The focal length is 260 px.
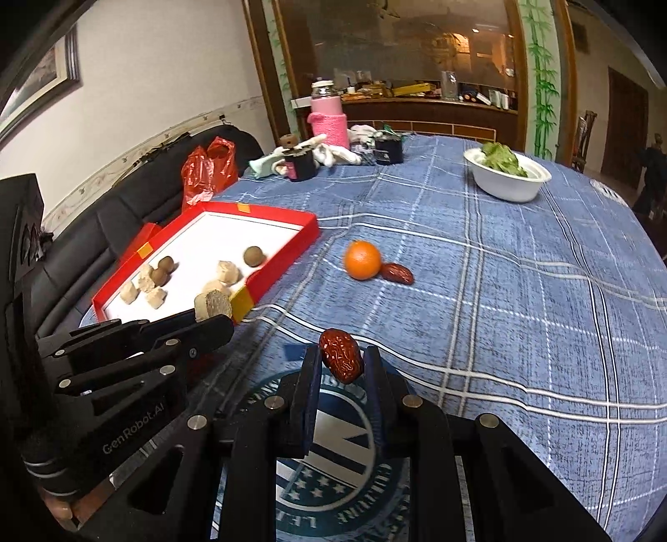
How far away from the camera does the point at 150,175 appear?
92.2 centimetres

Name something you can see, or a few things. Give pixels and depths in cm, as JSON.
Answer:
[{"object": "printed emblem", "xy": [329, 471], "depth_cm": 12.6}, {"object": "shelf clutter", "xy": [417, 90], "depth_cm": 93.6}, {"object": "red date", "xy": [341, 361], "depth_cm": 12.1}]

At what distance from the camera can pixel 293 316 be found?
0.215 m

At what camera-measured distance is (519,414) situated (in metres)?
0.125

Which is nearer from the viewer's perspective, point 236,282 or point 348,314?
point 348,314

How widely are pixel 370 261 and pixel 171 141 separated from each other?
5.119 feet

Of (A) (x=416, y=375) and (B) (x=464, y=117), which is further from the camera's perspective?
(B) (x=464, y=117)

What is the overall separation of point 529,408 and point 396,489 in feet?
0.338

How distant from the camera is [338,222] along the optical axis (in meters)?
0.310

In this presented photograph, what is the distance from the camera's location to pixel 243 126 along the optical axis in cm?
146.3

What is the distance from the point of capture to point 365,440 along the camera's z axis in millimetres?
137

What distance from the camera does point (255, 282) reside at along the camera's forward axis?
0.750 ft

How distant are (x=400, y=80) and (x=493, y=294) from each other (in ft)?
4.525

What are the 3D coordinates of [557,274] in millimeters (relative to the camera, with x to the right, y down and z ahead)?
(231, -14, 201)

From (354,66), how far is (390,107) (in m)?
0.451

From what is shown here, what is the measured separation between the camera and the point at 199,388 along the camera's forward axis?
0.170 m

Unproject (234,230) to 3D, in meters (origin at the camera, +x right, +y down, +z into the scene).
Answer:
(-0.153, -0.082, 0.343)

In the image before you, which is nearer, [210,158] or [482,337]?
[482,337]
